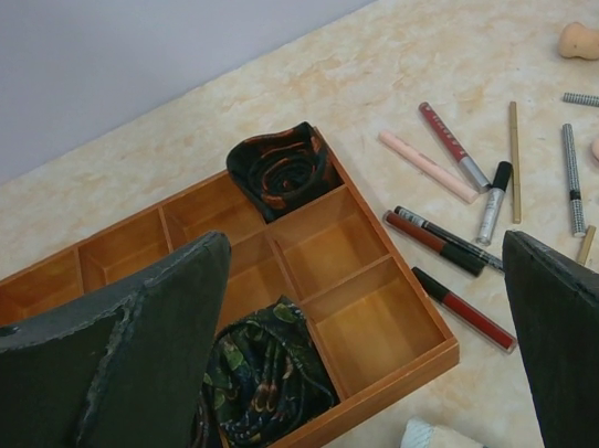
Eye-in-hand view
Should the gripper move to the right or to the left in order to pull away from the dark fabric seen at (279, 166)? Right
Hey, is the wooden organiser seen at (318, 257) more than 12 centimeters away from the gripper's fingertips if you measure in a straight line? Yes
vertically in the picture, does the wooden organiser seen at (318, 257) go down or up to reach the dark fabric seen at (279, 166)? Up
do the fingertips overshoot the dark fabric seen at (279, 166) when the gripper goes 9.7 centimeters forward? No
